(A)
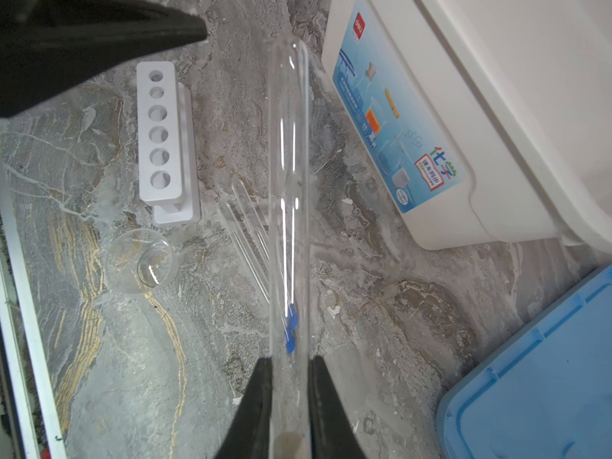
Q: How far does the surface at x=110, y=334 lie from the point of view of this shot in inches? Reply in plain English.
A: The z-distance from the camera to the surface at x=110, y=334 is 9.1 in.
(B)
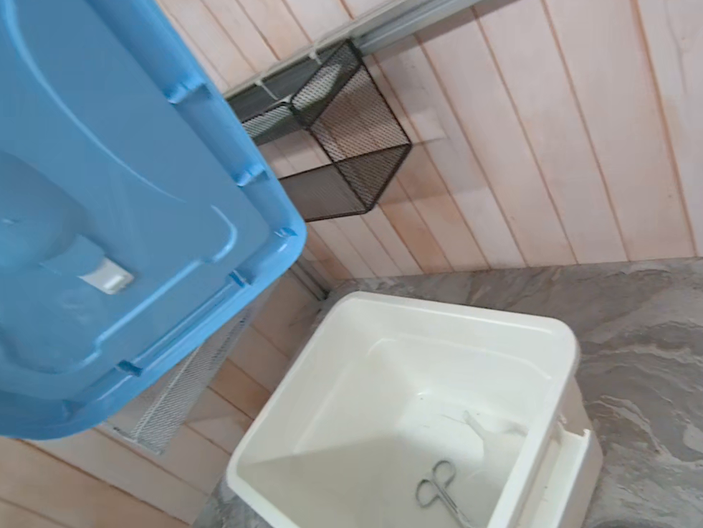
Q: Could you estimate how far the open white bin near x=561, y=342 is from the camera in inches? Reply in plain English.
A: The distance from the camera to the open white bin near x=561, y=342 is 13.8 in.
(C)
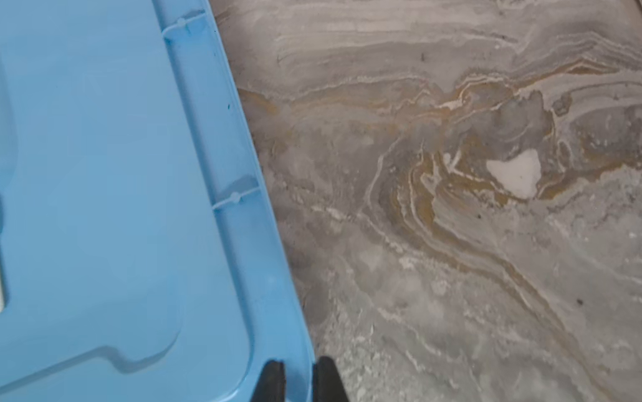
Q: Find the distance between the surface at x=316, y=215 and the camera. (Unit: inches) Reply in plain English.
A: The estimated depth of the surface at x=316, y=215 from the camera is 6.8 in.
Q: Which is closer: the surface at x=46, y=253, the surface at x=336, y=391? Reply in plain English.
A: Of the two, the surface at x=46, y=253 and the surface at x=336, y=391, the one nearest the camera is the surface at x=336, y=391.
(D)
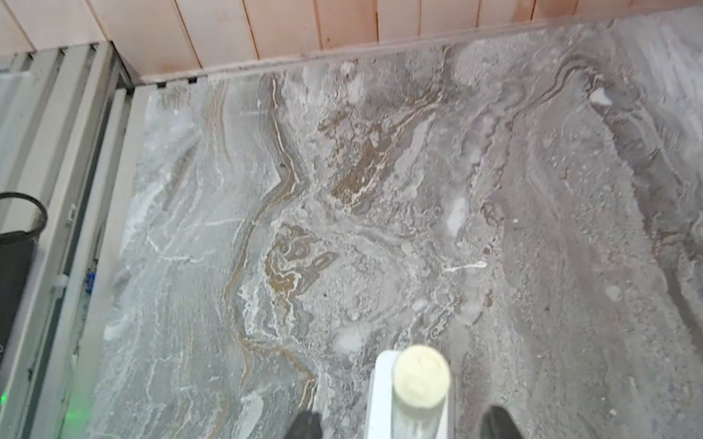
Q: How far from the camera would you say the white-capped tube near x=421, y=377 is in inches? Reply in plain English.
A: The distance between the lens and the white-capped tube near x=421, y=377 is 5.1 in.
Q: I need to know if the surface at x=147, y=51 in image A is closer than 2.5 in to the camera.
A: no
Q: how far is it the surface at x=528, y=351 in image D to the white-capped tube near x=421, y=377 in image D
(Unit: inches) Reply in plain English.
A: The white-capped tube near x=421, y=377 in image D lies at a distance from the surface at x=528, y=351 in image D of about 7.5 in.
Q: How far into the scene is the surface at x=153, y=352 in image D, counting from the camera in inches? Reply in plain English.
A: Seen from the camera, the surface at x=153, y=352 in image D lies at a depth of 12.7 in.
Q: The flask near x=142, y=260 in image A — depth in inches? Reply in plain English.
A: The flask near x=142, y=260 in image A lies at roughly 9.8 in from the camera.
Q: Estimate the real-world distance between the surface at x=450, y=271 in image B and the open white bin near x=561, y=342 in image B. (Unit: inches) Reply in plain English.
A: The direct distance between the surface at x=450, y=271 in image B and the open white bin near x=561, y=342 in image B works out to 17.2 in.
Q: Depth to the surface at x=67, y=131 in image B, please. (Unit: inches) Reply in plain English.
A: The distance between the lens and the surface at x=67, y=131 in image B is 11.4 in.
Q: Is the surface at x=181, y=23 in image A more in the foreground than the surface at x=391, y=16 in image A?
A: yes
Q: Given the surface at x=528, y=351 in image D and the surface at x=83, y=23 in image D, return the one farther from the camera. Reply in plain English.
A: Looking at the surface at x=528, y=351 in image D and the surface at x=83, y=23 in image D, the one further back is the surface at x=83, y=23 in image D.
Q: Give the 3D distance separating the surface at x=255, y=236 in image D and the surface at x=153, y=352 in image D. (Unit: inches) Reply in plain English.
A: The 3D distance between the surface at x=255, y=236 in image D and the surface at x=153, y=352 in image D comes to 3.6 in.
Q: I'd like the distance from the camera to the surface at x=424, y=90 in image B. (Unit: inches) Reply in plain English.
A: The distance from the camera to the surface at x=424, y=90 in image B is 22.5 in.
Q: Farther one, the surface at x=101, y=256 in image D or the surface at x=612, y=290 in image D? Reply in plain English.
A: Comparing the surface at x=101, y=256 in image D with the surface at x=612, y=290 in image D, the object at greater depth is the surface at x=101, y=256 in image D.
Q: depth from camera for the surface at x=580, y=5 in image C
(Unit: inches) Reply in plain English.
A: Relative to the camera, the surface at x=580, y=5 in image C sits at a depth of 7.1 in.
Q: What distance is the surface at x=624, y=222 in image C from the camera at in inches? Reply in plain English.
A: The scene depth at the surface at x=624, y=222 in image C is 6.9 in.
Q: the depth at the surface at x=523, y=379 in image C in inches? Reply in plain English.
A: The camera's distance to the surface at x=523, y=379 in image C comes out to 6.7 in.
